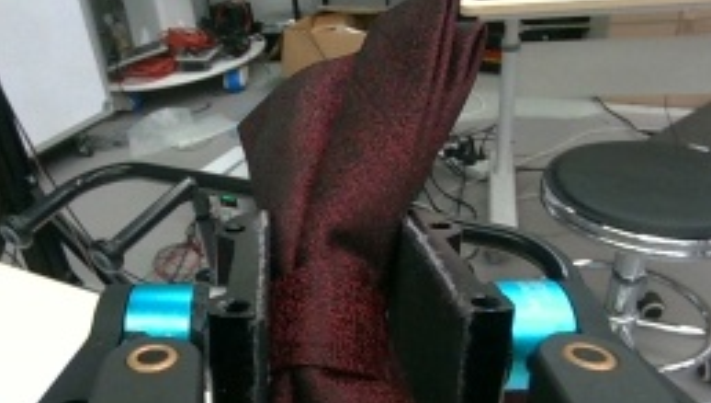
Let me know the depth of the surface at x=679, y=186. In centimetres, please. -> 100.1 centimetres
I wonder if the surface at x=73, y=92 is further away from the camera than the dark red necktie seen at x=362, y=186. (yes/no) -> yes
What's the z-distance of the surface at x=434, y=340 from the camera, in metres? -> 0.083 metres
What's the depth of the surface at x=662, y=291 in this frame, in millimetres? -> 1317 millimetres
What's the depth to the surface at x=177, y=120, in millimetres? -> 2558 millimetres
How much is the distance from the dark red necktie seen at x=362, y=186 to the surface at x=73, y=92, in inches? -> 96.6 inches
